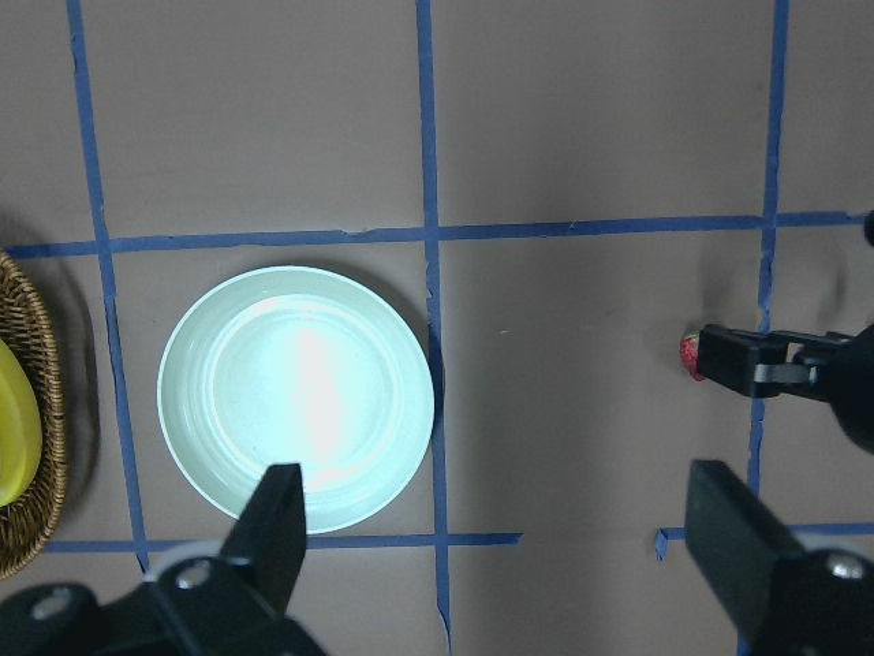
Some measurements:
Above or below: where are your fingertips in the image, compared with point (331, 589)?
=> above
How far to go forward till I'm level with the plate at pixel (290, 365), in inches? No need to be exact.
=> 12 inches
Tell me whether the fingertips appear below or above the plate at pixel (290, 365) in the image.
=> below
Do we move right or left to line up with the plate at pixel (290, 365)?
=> left
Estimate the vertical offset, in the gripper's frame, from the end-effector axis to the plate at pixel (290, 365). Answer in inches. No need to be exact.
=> down by 2 inches
